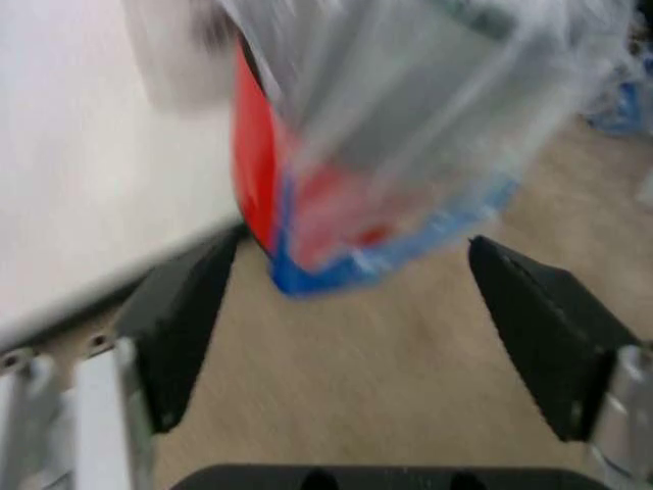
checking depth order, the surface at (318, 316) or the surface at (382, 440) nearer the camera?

the surface at (382, 440)

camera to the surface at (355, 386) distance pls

about 48.3 cm

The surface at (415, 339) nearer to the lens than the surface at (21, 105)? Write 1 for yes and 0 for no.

0

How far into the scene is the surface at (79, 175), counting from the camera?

about 43.0 cm

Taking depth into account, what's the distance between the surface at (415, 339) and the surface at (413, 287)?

about 7.6 cm

